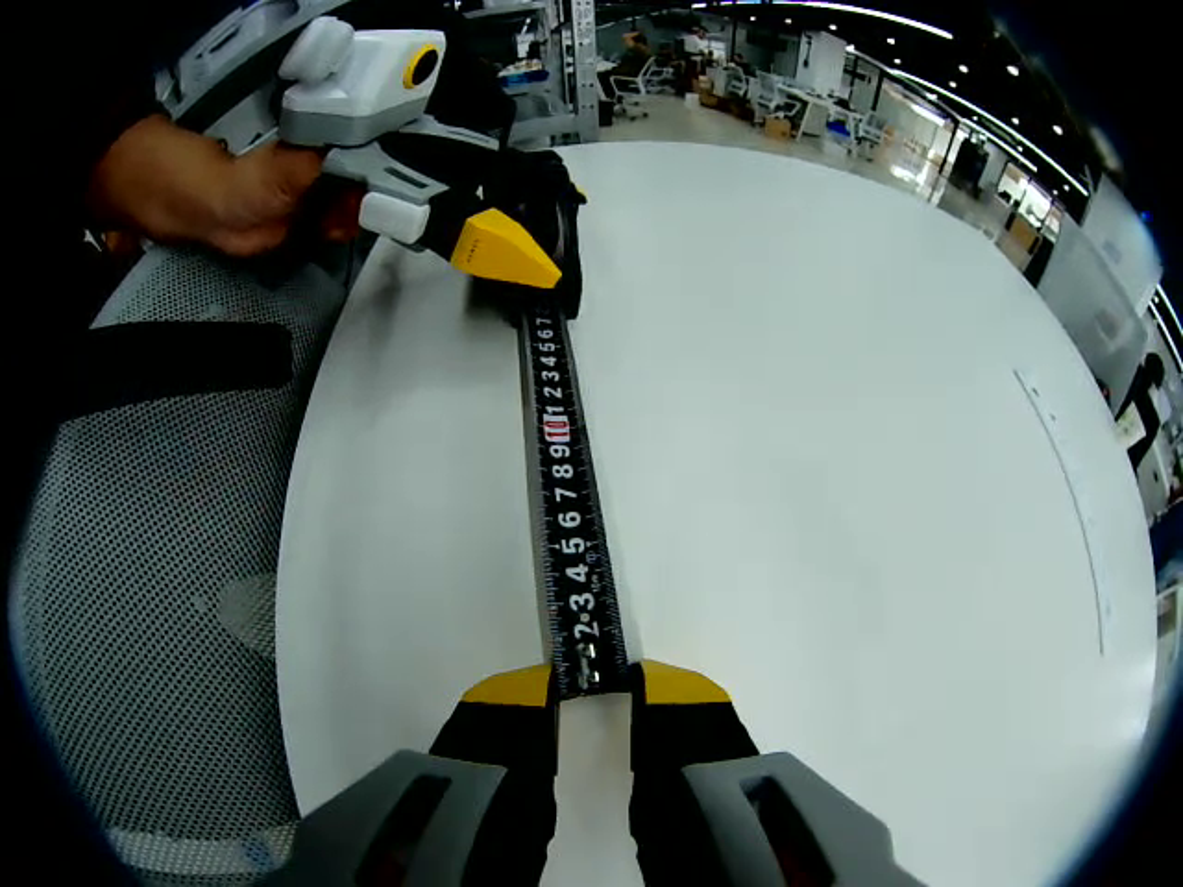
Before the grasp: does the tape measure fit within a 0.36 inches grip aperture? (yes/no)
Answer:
No.
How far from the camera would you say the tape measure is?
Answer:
Its depth is about 4.1 inches.
